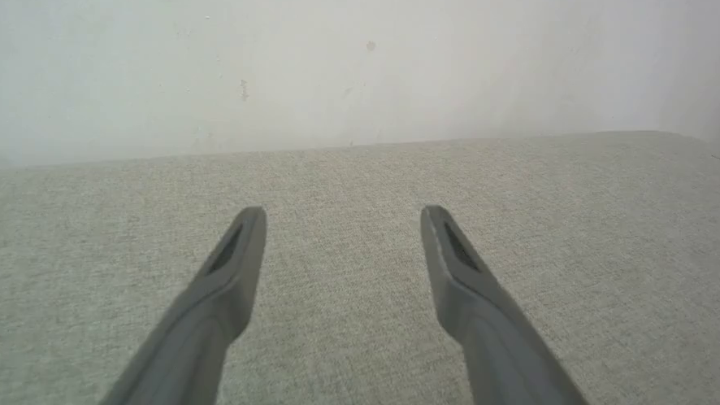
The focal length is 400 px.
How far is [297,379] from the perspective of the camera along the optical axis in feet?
0.45

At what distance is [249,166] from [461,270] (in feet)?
0.65

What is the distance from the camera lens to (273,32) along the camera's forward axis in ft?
1.14

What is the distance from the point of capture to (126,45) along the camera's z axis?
311 millimetres

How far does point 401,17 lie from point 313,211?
261mm

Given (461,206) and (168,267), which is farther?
(461,206)

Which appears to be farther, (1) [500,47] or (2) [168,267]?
(1) [500,47]

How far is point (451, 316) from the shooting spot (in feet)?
0.27

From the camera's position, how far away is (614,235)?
0.22 metres

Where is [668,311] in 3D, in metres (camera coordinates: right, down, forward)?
(0.132, 0.047, 0.173)

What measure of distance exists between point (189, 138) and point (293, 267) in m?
0.26

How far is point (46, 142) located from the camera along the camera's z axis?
13.31 inches

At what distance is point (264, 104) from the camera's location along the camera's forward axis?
39.0 centimetres

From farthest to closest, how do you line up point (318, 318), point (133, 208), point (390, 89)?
1. point (390, 89)
2. point (133, 208)
3. point (318, 318)

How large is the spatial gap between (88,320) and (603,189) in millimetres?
284

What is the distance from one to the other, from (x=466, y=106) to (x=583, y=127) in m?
0.24

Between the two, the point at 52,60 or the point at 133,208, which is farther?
the point at 52,60

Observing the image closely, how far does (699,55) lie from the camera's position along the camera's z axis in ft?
1.97

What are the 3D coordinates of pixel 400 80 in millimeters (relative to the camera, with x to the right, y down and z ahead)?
(44, -135, 431)

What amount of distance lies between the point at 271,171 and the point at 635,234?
0.691 feet

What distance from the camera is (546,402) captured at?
0.06 m

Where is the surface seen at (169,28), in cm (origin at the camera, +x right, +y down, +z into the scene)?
(-15.9, -14.3, 31.5)

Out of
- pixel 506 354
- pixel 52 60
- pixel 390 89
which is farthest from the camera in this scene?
pixel 390 89
